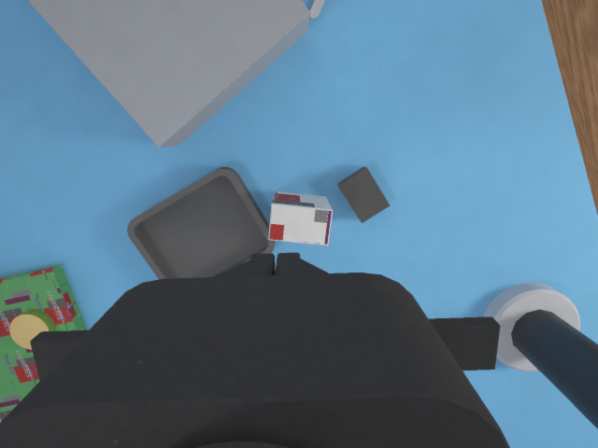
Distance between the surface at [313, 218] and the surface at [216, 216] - 10.7 cm
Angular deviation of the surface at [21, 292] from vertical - 90 degrees
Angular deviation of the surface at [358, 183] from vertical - 90 degrees
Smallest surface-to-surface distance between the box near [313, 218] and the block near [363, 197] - 1.5 cm
